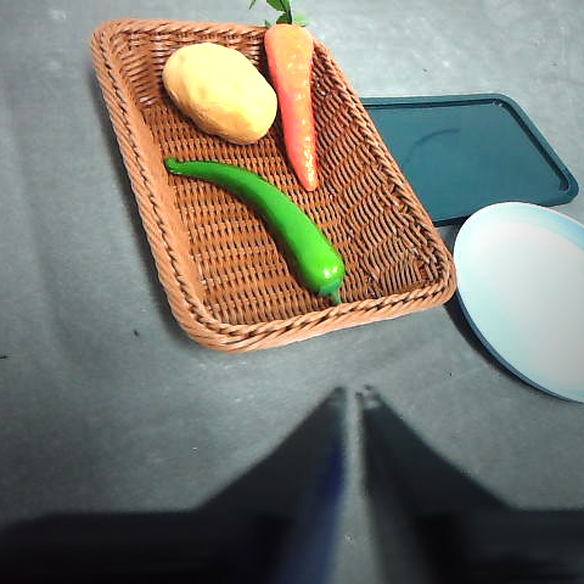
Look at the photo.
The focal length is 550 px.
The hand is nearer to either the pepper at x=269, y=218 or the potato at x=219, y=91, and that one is the pepper.
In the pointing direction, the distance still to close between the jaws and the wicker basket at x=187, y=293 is 0.177 m.
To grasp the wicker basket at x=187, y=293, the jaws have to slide left.
